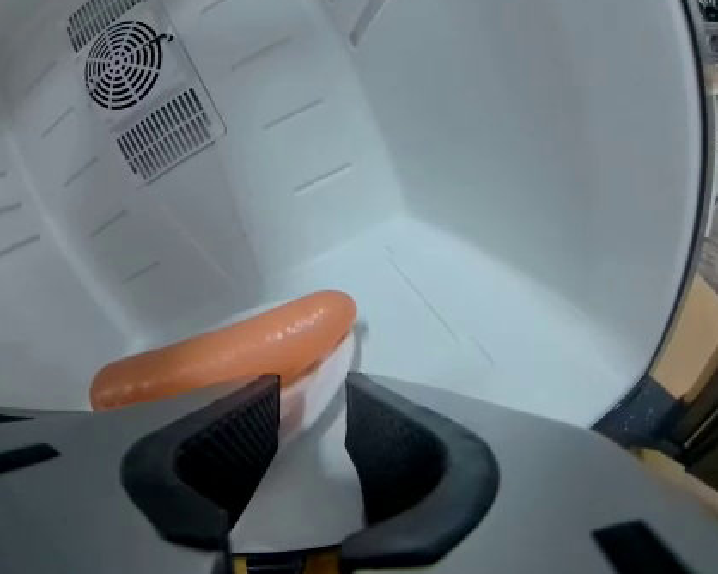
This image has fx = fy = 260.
Which one is more in the foreground, point <275, 133> or the plate at <299, 483>?
[A] the plate at <299, 483>
[B] point <275, 133>
Answer:
[A]
which is nearer, point <371, 268> or point <474, 272>
[A] point <474, 272>
[B] point <371, 268>
Answer:
[A]
Ranking point <352, 282> and point <430, 42> by distance from the camera, which comes out farther?
[A] point <430, 42>
[B] point <352, 282>
Answer:
[B]
Need depth of point <433, 310> from the camera.
[A] 1262 mm
[B] 149 mm
[C] 619 mm
[D] 303 mm
Answer:
[B]
